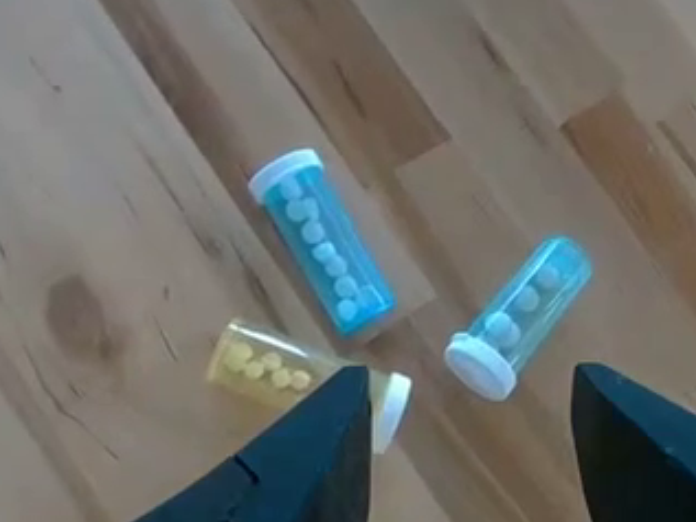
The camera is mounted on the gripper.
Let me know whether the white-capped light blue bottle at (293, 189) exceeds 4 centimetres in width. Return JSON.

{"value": false}

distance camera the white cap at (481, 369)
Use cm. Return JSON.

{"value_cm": 24.0}

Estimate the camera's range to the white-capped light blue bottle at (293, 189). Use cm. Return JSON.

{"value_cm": 24.4}

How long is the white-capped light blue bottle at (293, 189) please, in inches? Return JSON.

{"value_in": 2.6}

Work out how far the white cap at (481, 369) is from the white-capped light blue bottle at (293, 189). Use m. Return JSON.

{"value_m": 0.089}

